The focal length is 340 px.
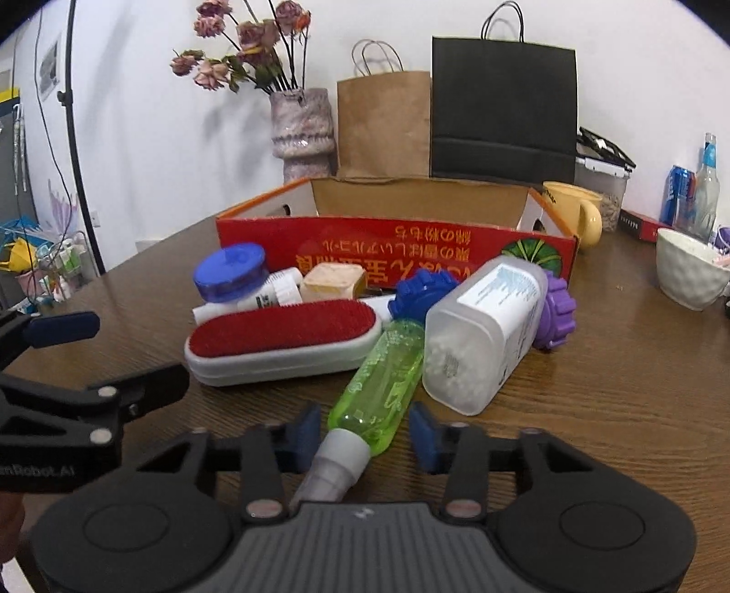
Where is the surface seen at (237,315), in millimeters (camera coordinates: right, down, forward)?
(-89, -9, 222)

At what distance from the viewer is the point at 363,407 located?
154mm

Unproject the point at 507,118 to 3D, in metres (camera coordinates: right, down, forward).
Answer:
(0.231, -0.345, 0.445)

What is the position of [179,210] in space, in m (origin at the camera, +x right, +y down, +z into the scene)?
(-0.629, -0.395, 0.965)

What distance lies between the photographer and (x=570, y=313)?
19.4 centimetres

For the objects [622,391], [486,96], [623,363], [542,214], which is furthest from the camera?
[486,96]

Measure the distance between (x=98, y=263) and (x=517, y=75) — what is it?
42.53 inches

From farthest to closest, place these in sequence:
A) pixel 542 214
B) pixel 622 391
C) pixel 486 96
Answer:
pixel 486 96
pixel 542 214
pixel 622 391

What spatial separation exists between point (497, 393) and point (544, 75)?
52.8cm

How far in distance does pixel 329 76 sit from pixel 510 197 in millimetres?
501

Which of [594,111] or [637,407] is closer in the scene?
[637,407]

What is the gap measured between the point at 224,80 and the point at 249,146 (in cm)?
26.8

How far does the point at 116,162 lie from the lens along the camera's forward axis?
3.107ft

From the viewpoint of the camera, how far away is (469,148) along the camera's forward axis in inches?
19.61

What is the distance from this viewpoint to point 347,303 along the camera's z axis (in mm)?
229

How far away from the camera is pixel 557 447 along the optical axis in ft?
0.252

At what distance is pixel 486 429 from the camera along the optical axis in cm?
16.9

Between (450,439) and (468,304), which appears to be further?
(468,304)

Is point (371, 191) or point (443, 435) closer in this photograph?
point (443, 435)

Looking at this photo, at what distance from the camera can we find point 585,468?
66 mm

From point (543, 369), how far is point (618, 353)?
0.079 metres

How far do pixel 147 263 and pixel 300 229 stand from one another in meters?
0.308

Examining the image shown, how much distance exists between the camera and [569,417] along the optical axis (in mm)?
168
